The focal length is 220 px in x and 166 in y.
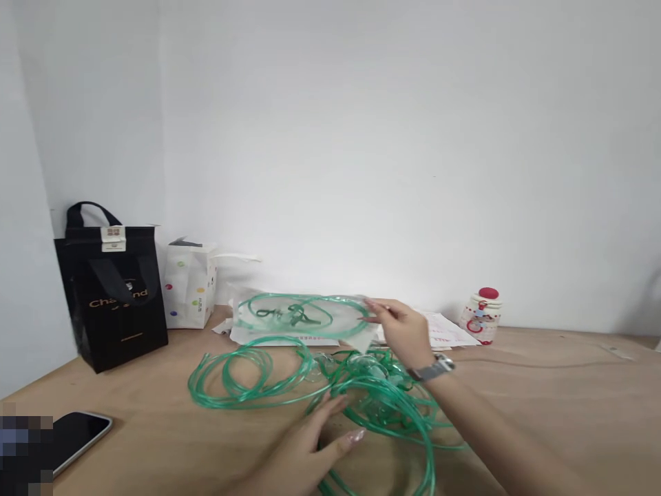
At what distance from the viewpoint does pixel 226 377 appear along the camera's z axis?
36.9cm

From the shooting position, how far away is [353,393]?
0.369 metres

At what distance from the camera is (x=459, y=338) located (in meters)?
0.531

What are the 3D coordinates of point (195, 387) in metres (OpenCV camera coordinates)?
(-0.222, 0.302, 0.338)

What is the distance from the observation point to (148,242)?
363 mm

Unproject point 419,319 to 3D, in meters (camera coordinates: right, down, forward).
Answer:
(0.115, 0.123, 0.289)

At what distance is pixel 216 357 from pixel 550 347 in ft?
2.684

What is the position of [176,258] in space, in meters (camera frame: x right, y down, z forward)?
(-0.347, 0.032, 0.463)

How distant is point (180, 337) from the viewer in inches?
18.15

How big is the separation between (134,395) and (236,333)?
0.602ft

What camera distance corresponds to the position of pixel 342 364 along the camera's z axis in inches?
15.77

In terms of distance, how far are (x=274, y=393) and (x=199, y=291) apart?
310mm

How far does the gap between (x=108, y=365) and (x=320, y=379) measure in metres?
0.369

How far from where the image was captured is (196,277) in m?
0.473

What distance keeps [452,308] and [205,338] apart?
0.687 meters

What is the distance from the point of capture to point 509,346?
1.901 ft

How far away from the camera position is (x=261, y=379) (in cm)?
36.9
